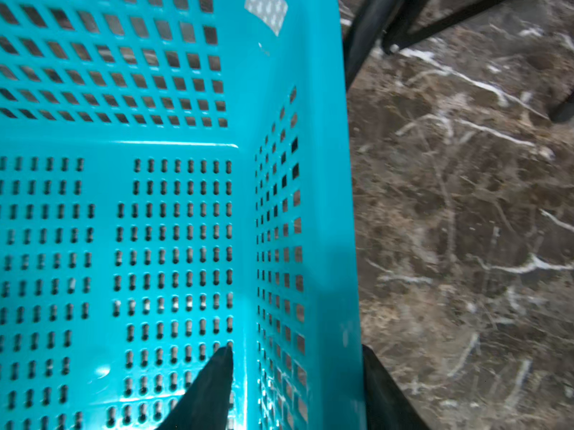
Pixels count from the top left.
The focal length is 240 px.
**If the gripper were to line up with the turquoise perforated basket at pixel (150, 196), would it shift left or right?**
Left

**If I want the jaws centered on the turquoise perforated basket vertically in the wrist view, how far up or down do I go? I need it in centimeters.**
Up 2.7 centimeters

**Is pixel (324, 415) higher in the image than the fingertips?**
No

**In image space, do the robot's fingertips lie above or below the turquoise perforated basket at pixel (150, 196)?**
Below

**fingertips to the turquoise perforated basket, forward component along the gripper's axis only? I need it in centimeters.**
Approx. 9.5 centimeters

